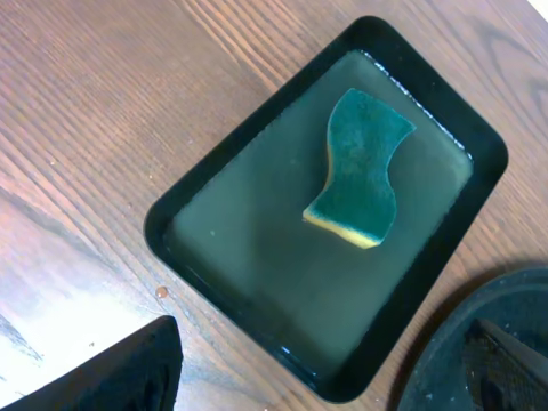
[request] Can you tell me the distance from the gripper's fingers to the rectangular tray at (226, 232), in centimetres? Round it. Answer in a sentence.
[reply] Distance from the claw tips to the rectangular tray at (226, 232) is estimated at 20 centimetres.
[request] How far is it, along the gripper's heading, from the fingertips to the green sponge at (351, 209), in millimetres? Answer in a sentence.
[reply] Depth-wise, along the approach, the green sponge at (351, 209) lies in front of the fingers by 183 millimetres.
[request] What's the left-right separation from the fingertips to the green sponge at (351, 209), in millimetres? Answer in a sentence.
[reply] Lining my fingers up with the green sponge at (351, 209) takes a sideways move of 22 millimetres right.
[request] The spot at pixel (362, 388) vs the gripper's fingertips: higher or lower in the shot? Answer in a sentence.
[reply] In the shot, the spot at pixel (362, 388) appears lower than the gripper's fingertips.
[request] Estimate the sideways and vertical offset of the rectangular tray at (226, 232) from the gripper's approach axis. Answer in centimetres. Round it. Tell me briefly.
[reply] You'd move 7 centimetres left and 7 centimetres down.
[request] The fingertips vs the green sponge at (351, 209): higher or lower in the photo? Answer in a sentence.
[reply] In the photo, the fingertips appear lower than the green sponge at (351, 209).
